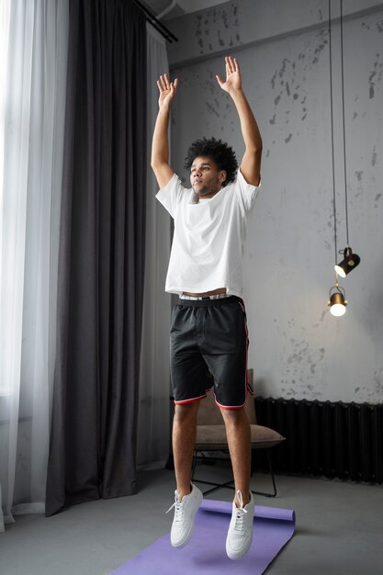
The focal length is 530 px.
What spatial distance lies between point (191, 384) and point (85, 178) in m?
1.63

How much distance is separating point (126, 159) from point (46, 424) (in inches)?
71.6

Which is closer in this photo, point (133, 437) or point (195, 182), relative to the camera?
point (195, 182)

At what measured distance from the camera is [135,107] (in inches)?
151

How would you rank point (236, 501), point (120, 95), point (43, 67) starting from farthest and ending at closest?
point (120, 95), point (43, 67), point (236, 501)

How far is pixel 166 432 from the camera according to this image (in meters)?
4.16

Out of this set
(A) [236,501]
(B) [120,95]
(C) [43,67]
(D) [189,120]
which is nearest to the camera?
(A) [236,501]

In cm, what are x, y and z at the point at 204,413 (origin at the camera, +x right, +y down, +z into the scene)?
(9, 88, 371)

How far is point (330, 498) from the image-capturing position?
3.21 metres

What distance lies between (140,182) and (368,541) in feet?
8.53

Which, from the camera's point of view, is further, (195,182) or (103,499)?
(103,499)

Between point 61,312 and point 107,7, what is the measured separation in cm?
209

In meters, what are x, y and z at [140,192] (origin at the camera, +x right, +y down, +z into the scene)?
(-0.36, -0.67, 3.76)

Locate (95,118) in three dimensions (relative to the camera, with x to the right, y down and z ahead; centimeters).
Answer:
(-61, -108, 341)

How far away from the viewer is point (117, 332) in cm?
342

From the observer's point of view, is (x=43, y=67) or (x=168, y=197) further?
(x=43, y=67)

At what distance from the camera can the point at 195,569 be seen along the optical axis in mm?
2127

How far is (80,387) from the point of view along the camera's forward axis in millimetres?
3191

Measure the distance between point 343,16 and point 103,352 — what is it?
292 cm

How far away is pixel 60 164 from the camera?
3189 millimetres

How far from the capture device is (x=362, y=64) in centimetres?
384

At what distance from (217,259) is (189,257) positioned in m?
0.12

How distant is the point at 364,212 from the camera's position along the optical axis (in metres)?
3.77
